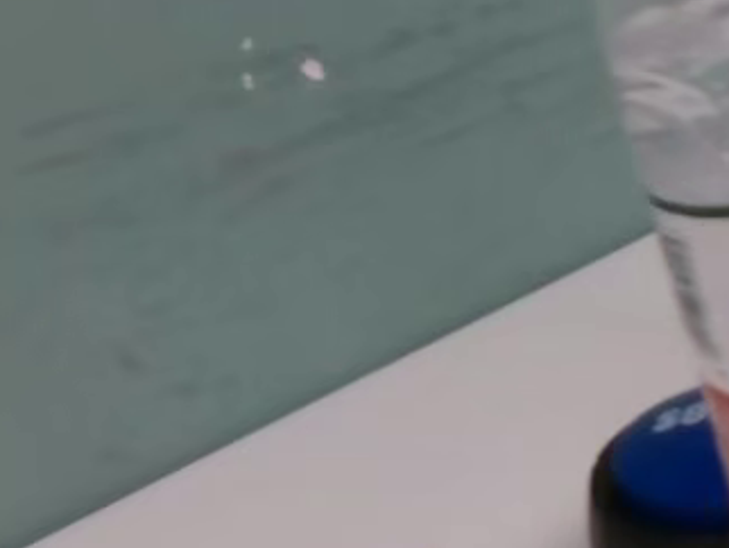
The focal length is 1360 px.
* **the spot at pixel (519, 159) z distance from camera:** 23 in.
* **direct distance the spot at pixel (456, 148)–the spot at pixel (229, 302):** 4 in.
* **distance camera to the spot at pixel (390, 89):** 21 in.
